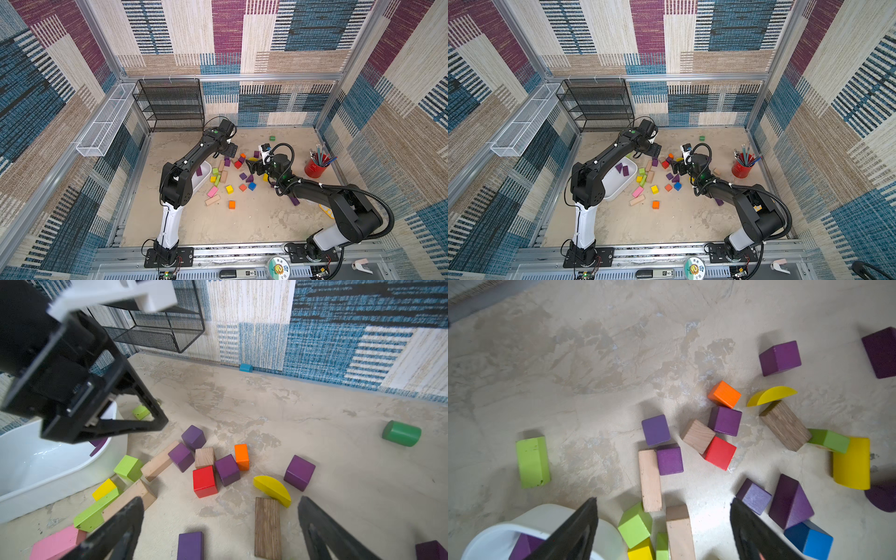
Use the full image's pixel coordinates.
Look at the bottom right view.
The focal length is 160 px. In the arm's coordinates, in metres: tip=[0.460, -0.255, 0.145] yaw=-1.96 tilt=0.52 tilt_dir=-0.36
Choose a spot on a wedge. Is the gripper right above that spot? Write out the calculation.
Wedge: pixel (790, 501)
Spot straight below the gripper: (666, 465)
Gap right in the image ≈ 0.149 m
Gap up in the image ≈ -0.042 m
Image right, in the arm's axes = (cos(yaw), sin(yaw)) = (cos(-1.96), sin(-1.96)) = (-0.379, -0.925)
Image up, in the arm's axes = (-sin(yaw), cos(yaw)) = (0.925, -0.379)
Move = gap right × image right + gap up × image up = 0.149 × (-0.379, -0.925) + (-0.042) × (0.925, -0.379) = (-0.095, -0.122) m
Goal = tip + move = (0.460, -0.255) + (-0.095, -0.122) = (0.365, -0.377) m
Length of the move = √((-0.095)² + (-0.122)²) = 0.155 m
Lined up (within 0.02 m)? 0.155 ≥ 0.02, so no
